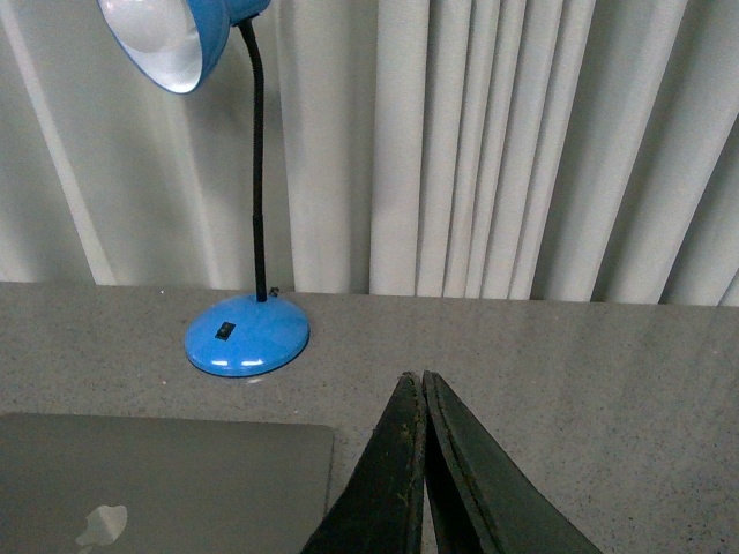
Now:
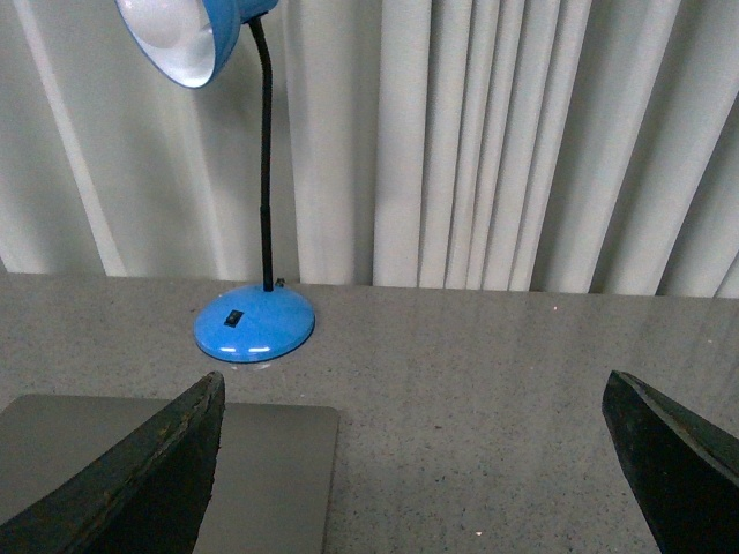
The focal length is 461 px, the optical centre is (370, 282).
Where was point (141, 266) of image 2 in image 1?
[131, 274]
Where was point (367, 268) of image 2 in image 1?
[364, 276]
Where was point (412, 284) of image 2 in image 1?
[410, 293]
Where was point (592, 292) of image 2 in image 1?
[594, 301]
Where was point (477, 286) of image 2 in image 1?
[476, 295]
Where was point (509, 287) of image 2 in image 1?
[509, 296]
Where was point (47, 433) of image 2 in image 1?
[28, 454]
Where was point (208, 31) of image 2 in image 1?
[195, 35]
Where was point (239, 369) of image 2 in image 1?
[231, 384]
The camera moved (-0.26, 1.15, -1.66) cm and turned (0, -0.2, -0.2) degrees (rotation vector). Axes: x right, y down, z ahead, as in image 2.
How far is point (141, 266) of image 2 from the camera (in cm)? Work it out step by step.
Match in image 1: (131, 274)
Lens distortion: small
Corrected for the turn = (131, 274) rotated by (0, 0.2, 0.2) degrees = (133, 273)
Shift in x = 133 - 141 = -8 px, too small to triangulate
Depth: about 64.7 cm
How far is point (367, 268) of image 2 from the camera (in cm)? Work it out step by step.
Match in image 1: (364, 276)
Lens distortion: small
Corrected for the turn = (364, 276) rotated by (0, 0.2, 0.2) degrees = (366, 276)
Shift in y = 276 - 268 = 8 px, too small to triangulate
Depth: about 64.7 cm
